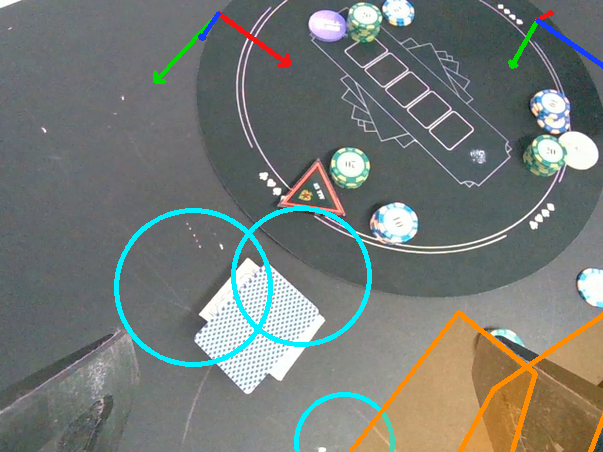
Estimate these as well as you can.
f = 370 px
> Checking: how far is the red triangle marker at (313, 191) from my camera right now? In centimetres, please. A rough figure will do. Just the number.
37
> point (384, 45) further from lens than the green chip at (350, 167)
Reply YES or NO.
YES
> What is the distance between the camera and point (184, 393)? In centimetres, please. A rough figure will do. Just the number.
31
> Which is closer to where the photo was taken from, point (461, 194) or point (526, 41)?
point (461, 194)
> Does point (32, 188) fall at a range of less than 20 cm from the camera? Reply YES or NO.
NO
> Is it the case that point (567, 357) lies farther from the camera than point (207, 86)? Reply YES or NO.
NO
